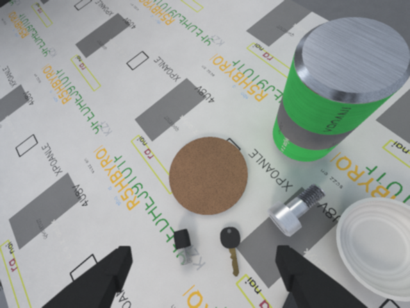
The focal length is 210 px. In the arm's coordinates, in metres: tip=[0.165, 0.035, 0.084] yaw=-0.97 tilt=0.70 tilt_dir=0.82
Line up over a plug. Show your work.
Plug: at (183, 246)
Spot straight below the gripper: (222, 242)
Offset right in the image ≈ -0.038 m
Offset up in the image ≈ -0.003 m
Image right, in the arm's axes = (cos(yaw), sin(yaw)) = (cos(-0.97), sin(-0.97)) = (0.565, -0.825)
Image up, in the arm's axes = (-sin(yaw), cos(yaw)) = (0.825, 0.565)
Move = offset right × image right + offset up × image up = -0.038 × (0.565, -0.825) + (-0.003) × (0.825, 0.565) = (-0.024, 0.030) m
Goal = tip + move = (0.165, 0.035) + (-0.024, 0.030) = (0.141, 0.065) m
Length of the move = √((-0.024)² + 0.030²) = 0.038 m
Lined up already (within 0.02 m)? 0.038 ≥ 0.02, so no
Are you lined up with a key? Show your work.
Key: at (231, 244)
Spot straight below the gripper: (222, 242)
Offset right in the image ≈ 0.009 m
Offset up in the image ≈ -0.003 m
Image right, in the arm's axes = (cos(yaw), sin(yaw)) = (cos(-0.97), sin(-0.97)) = (0.565, -0.825)
Image up, in the arm's axes = (-sin(yaw), cos(yaw)) = (0.825, 0.565)
Move = offset right × image right + offset up × image up = 0.009 × (0.565, -0.825) + (-0.003) × (0.825, 0.565) = (0.003, -0.009) m
Goal = tip + move = (0.165, 0.035) + (0.003, -0.009) = (0.168, 0.026) m
Length of the move = √(0.003² + (-0.009)²) = 0.009 m
Lined up (within 0.02 m)? 0.009 < 0.02, so yes
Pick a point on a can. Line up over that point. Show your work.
Can: at (338, 84)
Spot straight below the gripper: (222, 242)
Offset right in the image ≈ 0.082 m
Offset up in the image ≈ 0.092 m
Image right, in the arm's axes = (cos(yaw), sin(yaw)) = (cos(-0.97), sin(-0.97)) = (0.565, -0.825)
Image up, in the arm's axes = (-sin(yaw), cos(yaw)) = (0.825, 0.565)
Move = offset right × image right + offset up × image up = 0.082 × (0.565, -0.825) + 0.092 × (0.825, 0.565) = (0.122, -0.016) m
Goal = tip + move = (0.165, 0.035) + (0.122, -0.016) = (0.287, 0.019) m
Length of the move = √(0.122² + (-0.016)²) = 0.123 m
Lined up already (within 0.02 m)? 0.123 ≥ 0.02, so no
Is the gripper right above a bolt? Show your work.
Bolt: at (295, 209)
Spot straight below the gripper: (222, 242)
Offset right in the image ≈ 0.071 m
Offset up in the image ≈ 0.029 m
Image right, in the arm's axes = (cos(yaw), sin(yaw)) = (cos(-0.97), sin(-0.97)) = (0.565, -0.825)
Image up, in the arm's axes = (-sin(yaw), cos(yaw)) = (0.825, 0.565)
Move = offset right × image right + offset up × image up = 0.071 × (0.565, -0.825) + 0.029 × (0.825, 0.565) = (0.064, -0.042) m
Goal = tip + move = (0.165, 0.035) + (0.064, -0.042) = (0.229, -0.007) m
Length of the move = √(0.064² + (-0.042)²) = 0.077 m
Lined up (within 0.02 m)? 0.077 ≥ 0.02, so no
